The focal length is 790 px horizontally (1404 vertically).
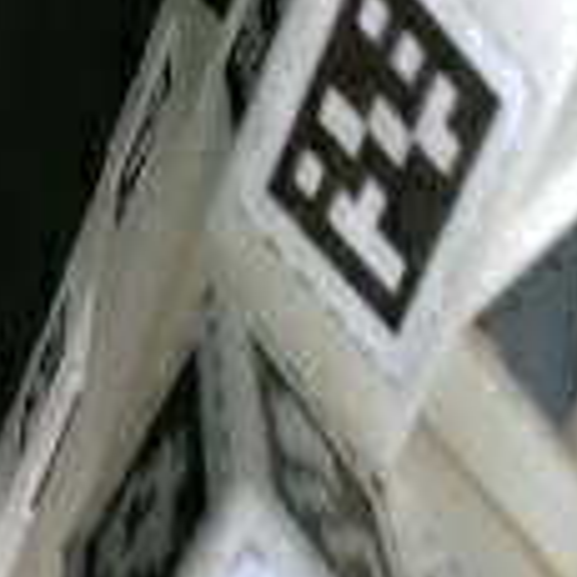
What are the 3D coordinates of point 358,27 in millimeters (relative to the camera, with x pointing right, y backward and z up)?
(7, -84, 16)

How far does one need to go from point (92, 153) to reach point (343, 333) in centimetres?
10.9

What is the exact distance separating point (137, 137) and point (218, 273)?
2.95 inches

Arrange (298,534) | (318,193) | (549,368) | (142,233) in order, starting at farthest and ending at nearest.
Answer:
(549,368), (142,233), (318,193), (298,534)

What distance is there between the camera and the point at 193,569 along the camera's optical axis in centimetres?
6.6

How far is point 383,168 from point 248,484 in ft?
0.102

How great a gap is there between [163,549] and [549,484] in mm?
59

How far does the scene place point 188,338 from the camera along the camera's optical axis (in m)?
0.087

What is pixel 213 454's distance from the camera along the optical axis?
71 millimetres

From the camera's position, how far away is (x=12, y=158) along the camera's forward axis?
0.597ft

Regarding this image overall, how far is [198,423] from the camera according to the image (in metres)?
0.076

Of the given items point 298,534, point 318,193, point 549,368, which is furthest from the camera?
point 549,368

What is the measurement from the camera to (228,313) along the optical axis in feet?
0.279

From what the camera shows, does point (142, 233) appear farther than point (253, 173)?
Yes

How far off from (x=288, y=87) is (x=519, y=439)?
44 mm

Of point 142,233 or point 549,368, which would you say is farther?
point 549,368

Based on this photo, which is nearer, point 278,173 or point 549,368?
point 278,173

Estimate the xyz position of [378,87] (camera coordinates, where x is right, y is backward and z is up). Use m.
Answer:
(0.010, -0.086, 0.012)

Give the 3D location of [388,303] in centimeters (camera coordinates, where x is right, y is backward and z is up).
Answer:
(1.1, -9.2, -0.1)

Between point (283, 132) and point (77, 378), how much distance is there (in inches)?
3.63

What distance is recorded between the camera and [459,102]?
0.088 meters

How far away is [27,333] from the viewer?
0.194 metres

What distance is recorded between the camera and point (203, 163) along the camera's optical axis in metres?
0.093
